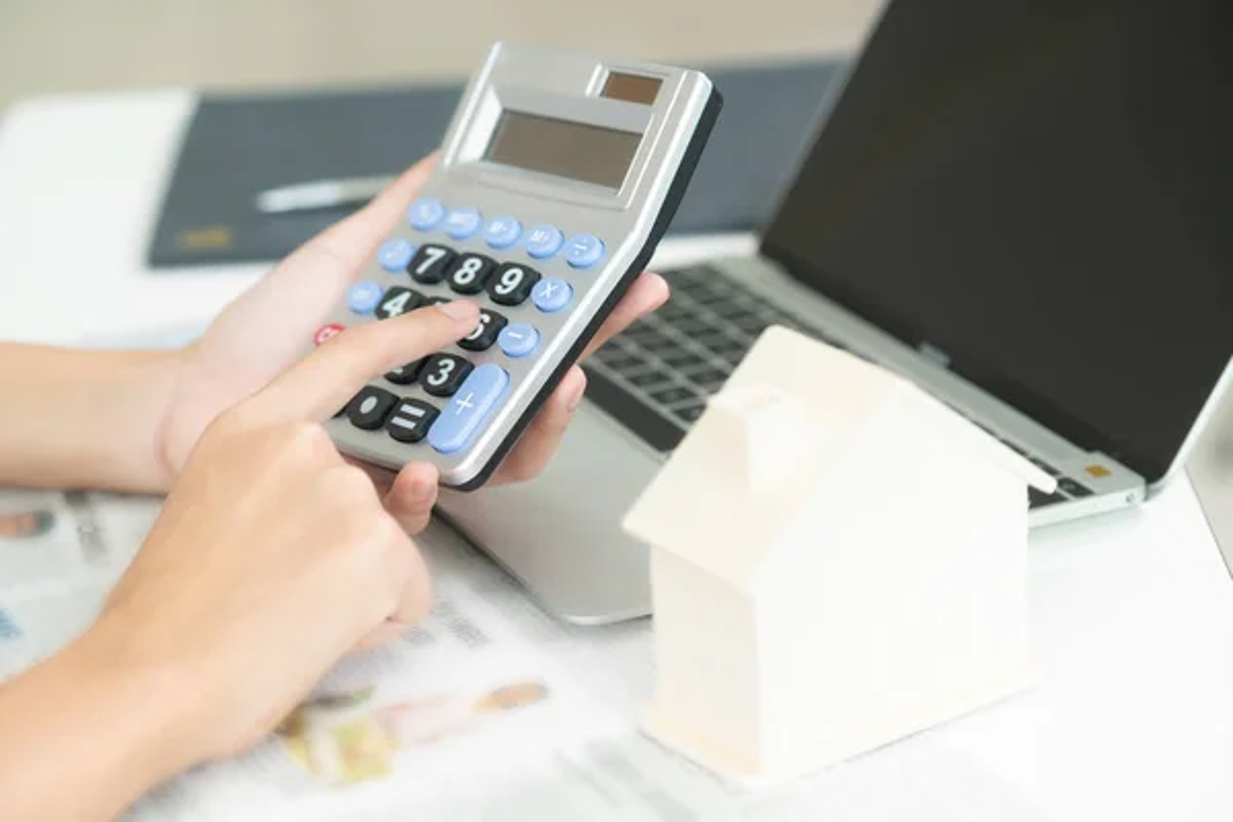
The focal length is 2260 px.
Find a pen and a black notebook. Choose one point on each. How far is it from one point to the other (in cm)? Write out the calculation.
Pen: pixel (321, 194), depth ~ 99.0 cm
Black notebook: pixel (414, 130), depth ~ 107.9 cm
Difference in the image plane ~ 5.1 cm
Depth difference = 107.9 - 99.0 = 8.9 cm
Total distance = sqrt(difference in the image plane**2 + depth difference**2) = sqrt(5.1**2 + 8.9**2) = 10.3 cm
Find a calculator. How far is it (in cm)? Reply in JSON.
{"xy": [520, 245], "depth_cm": 72.3}
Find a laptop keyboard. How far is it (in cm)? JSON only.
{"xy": [705, 358], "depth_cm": 83.1}
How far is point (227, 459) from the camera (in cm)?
66.1
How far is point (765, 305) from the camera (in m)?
0.878
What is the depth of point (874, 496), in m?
0.617
